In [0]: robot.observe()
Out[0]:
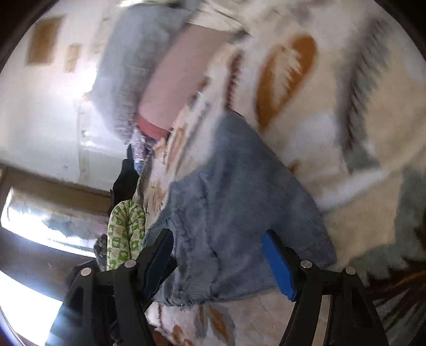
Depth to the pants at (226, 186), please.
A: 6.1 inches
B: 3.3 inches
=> A
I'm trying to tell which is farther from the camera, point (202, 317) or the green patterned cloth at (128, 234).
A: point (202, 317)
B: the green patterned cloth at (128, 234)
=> B
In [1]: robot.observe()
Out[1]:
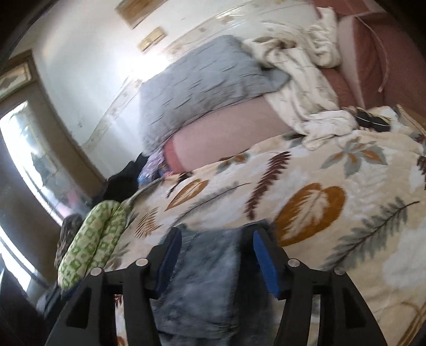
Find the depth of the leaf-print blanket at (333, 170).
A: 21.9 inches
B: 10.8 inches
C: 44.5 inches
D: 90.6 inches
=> B
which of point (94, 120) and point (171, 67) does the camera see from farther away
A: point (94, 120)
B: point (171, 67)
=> A
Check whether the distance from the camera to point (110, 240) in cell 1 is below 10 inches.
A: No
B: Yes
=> A
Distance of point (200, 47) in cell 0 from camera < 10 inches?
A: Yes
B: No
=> B
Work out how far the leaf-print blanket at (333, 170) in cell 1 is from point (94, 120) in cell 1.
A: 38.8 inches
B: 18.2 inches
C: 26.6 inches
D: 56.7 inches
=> D
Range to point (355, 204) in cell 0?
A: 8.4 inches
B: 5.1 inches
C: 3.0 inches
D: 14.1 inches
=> C
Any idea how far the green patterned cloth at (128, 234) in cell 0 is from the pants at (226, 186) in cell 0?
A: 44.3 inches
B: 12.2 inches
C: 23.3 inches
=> C
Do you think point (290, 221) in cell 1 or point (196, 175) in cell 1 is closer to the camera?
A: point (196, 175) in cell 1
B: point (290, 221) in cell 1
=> B
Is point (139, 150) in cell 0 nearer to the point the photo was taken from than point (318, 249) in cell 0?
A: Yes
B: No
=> B
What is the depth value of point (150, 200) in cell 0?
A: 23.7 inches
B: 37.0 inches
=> A
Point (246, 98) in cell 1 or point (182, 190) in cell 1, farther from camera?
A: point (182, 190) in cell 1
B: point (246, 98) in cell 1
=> A
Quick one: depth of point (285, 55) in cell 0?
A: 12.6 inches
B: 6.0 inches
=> B
